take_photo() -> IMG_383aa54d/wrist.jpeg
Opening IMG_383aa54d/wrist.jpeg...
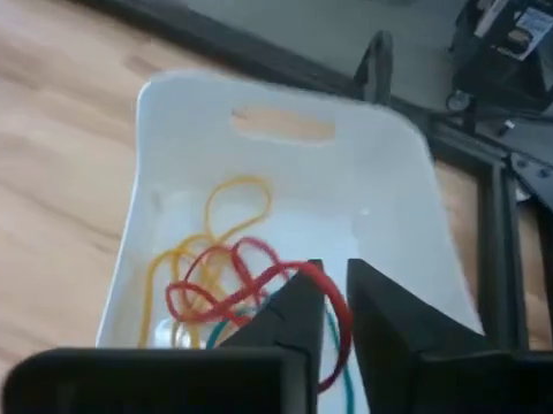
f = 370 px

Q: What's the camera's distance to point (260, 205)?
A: ~0.242m
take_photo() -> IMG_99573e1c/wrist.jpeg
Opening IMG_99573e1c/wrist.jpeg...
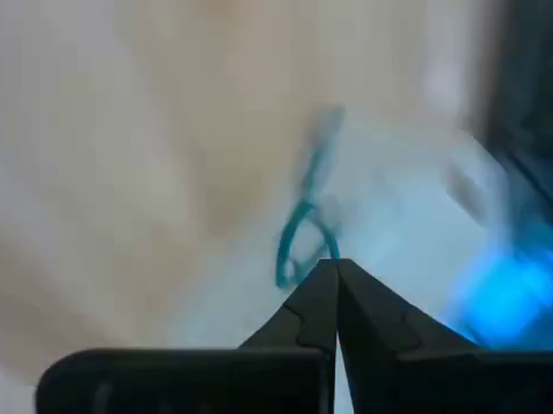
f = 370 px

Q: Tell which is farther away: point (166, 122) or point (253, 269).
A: point (253, 269)
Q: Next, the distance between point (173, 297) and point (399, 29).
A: ~0.194m
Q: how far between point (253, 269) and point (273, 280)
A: ~0.022m
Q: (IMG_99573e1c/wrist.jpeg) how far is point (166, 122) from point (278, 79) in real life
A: ~0.057m
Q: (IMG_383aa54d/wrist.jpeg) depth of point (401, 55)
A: ~2.044m
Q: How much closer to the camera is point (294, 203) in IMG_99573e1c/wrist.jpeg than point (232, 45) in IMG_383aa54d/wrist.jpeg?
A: 0.090m
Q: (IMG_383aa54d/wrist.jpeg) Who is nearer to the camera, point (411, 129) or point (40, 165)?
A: point (411, 129)
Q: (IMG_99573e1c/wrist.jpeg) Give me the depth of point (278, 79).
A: ~0.180m
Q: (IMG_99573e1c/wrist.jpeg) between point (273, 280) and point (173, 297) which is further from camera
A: point (273, 280)
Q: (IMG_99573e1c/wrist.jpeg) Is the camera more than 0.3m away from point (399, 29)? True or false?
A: false
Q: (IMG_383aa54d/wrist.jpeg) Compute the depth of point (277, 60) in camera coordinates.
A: ~0.317m
